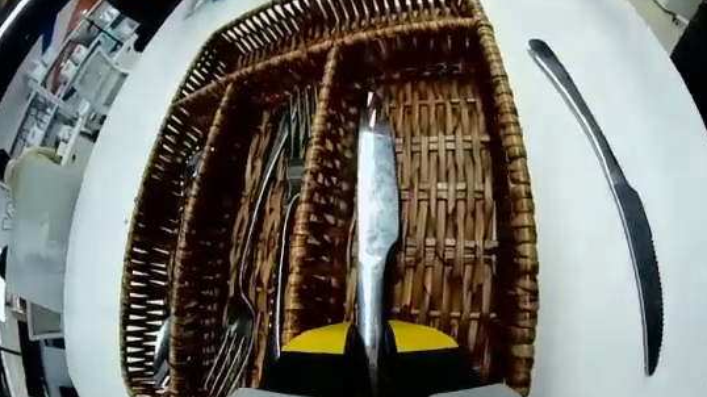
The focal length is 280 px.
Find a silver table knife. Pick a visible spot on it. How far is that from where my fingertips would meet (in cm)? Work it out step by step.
Where the fingertips would meet: pixel (353, 313), depth ≈ 12.4 cm
Silver table knife: pixel (377, 195), depth ≈ 13.3 cm
Ahead = object depth − fingertip depth = 13.3 − 12.4 = 0.9 cm
Right of the fingertips ≈ 1.2 cm
Down from the fingertips ≈ -5.6 cm
Distance = √(ahead² + right² + down²) = √(0.9² + 1.2² + (-5.6)²) = 5.8 cm
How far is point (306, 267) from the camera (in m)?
0.109
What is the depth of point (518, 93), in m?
0.139
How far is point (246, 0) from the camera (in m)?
0.358
